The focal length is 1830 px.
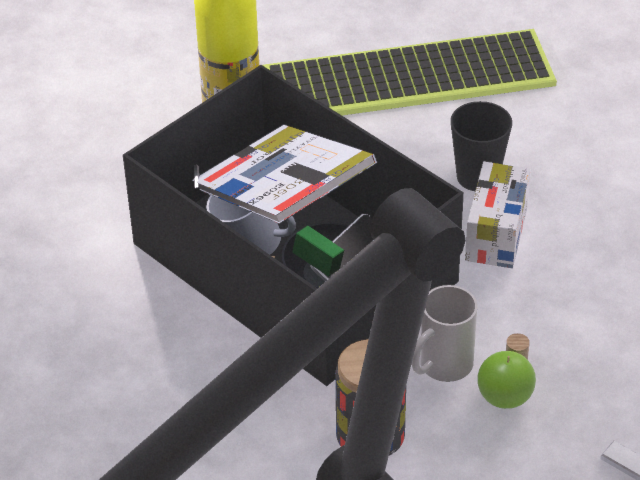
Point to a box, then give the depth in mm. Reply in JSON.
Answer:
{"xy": [497, 215], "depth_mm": 2497}

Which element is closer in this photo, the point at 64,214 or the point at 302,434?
the point at 302,434

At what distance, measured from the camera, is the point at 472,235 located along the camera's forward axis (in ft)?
8.217

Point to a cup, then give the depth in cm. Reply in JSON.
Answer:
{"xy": [478, 139], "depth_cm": 265.5}

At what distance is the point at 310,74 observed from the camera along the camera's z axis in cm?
280.5

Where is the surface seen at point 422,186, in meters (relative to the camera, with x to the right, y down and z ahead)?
(0.137, -0.072, 2.448)

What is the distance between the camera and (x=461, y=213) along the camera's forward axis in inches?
95.28

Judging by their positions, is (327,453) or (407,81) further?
(407,81)

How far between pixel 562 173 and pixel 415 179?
0.311 meters

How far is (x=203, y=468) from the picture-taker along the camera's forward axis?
7.530ft

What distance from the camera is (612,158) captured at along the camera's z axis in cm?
268.7

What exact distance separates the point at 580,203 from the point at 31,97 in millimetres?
851

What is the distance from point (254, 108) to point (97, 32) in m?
0.417

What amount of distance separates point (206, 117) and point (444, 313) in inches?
17.46

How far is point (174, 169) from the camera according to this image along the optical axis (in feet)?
8.372

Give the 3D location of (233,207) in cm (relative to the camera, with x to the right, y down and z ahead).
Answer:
(-11.8, -4.5, 250.7)

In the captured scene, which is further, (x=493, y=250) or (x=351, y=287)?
(x=493, y=250)

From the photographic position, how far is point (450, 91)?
109.32 inches

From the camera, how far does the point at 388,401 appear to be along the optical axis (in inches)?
75.81
